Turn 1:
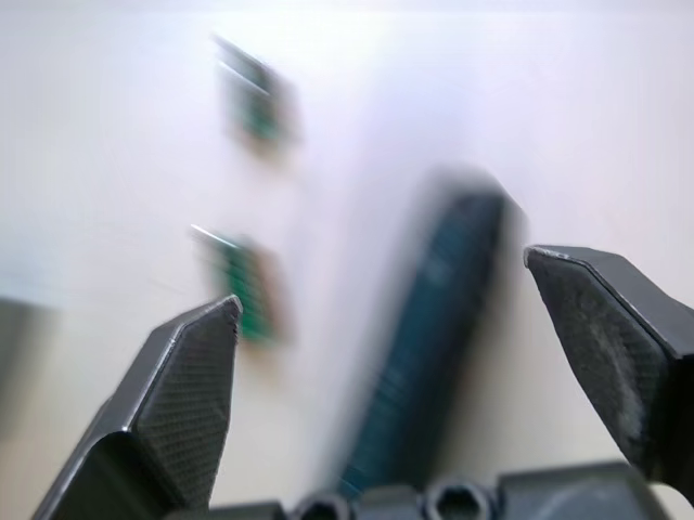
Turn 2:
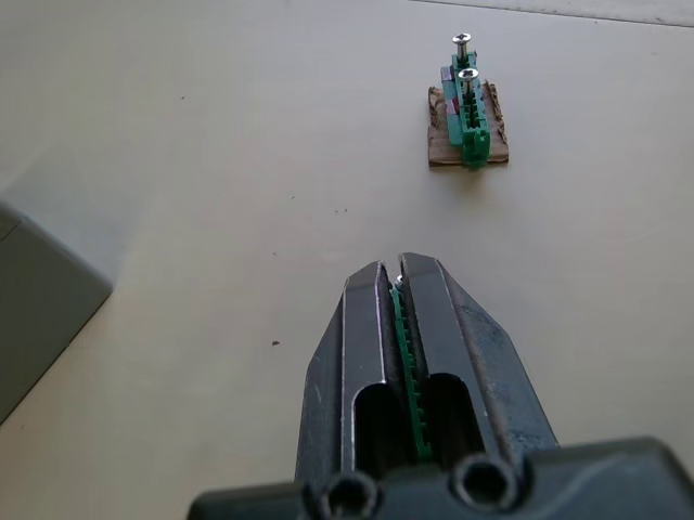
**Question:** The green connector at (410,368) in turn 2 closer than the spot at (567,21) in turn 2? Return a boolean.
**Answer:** True

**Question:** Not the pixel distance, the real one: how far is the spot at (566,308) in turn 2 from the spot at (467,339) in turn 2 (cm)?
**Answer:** 5 centimeters

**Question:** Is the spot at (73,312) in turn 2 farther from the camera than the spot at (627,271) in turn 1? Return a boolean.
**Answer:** True

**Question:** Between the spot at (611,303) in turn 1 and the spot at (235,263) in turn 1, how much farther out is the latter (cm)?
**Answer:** 11 centimeters

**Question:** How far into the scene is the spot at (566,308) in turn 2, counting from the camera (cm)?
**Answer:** 10 centimeters

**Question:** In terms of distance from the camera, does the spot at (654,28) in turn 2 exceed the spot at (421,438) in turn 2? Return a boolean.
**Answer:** True

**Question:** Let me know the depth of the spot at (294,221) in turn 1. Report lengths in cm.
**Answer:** 18 centimeters

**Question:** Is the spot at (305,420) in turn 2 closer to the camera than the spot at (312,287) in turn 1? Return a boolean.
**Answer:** True

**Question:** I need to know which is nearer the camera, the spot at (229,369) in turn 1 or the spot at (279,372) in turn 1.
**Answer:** The spot at (229,369) in turn 1

